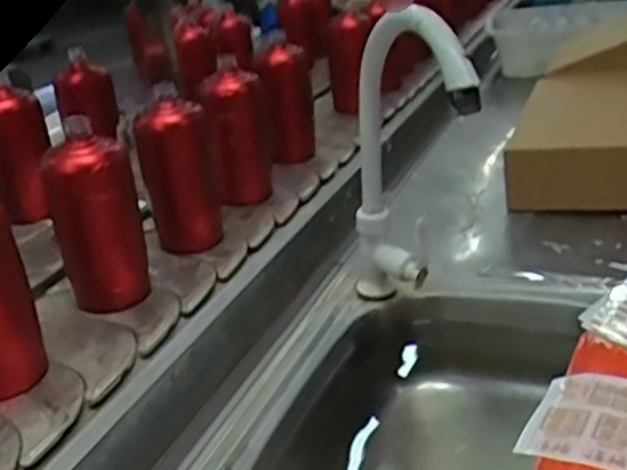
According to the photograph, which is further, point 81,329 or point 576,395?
point 81,329

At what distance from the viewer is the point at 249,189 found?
1.012 metres

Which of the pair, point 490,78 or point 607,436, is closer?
point 607,436

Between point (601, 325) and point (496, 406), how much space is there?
0.428 ft

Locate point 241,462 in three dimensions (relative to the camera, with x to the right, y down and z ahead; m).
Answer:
(-0.055, 0.173, 0.579)

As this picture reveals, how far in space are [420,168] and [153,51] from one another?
16.33 inches

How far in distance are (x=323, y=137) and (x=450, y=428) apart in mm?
580

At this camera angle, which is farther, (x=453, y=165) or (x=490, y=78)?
(x=490, y=78)

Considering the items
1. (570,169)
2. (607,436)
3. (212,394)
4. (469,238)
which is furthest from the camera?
(570,169)

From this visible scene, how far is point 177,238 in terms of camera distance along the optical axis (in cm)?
88.6

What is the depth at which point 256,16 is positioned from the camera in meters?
2.260

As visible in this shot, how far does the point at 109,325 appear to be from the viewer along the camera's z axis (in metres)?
0.735

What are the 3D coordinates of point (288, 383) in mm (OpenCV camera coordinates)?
(-22, 133, 677)

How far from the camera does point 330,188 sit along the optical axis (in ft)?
3.415

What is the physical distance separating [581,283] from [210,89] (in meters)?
0.507

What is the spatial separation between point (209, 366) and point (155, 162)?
27.0cm

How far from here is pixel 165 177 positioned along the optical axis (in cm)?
86.6

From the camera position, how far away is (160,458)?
615 millimetres

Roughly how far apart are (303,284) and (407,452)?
282 millimetres

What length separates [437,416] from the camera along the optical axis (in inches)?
28.40

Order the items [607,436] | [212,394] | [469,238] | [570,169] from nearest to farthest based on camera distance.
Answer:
[607,436]
[212,394]
[469,238]
[570,169]

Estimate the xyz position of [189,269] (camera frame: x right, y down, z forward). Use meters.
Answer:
(-0.137, 0.038, 0.841)

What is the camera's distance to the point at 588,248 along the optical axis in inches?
33.75
